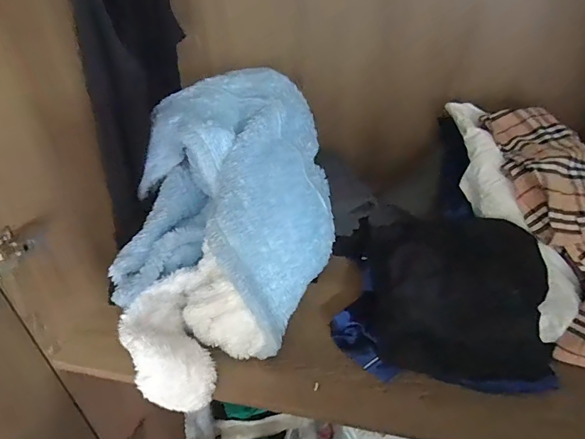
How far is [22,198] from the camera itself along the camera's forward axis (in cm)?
49.8

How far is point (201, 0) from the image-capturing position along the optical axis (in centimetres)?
77.7

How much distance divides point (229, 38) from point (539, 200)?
24.93 inches

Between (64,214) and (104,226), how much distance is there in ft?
0.259

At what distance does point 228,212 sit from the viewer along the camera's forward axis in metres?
0.512

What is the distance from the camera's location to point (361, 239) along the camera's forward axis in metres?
0.780

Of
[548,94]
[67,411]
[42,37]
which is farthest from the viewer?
[548,94]

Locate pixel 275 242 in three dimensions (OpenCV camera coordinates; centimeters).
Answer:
(-2.1, 2.9, 50.7)

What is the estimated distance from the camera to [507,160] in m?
0.629

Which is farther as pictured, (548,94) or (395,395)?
(548,94)

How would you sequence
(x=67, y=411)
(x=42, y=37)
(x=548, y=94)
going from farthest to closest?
(x=548, y=94), (x=67, y=411), (x=42, y=37)

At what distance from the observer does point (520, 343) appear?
55.5cm

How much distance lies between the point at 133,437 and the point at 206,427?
169 mm

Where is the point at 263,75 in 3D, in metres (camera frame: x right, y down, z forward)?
(-0.051, -0.248, 0.699)

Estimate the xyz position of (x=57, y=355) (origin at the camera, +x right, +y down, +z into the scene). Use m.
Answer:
(-0.340, 0.196, 0.580)

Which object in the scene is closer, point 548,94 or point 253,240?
point 253,240

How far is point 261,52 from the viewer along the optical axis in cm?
82.9

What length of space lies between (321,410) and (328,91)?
0.600 m

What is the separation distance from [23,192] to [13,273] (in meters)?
0.102

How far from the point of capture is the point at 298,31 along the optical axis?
31.17 inches

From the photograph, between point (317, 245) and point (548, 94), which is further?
point (548, 94)

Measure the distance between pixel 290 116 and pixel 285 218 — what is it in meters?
0.200

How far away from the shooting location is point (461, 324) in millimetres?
575
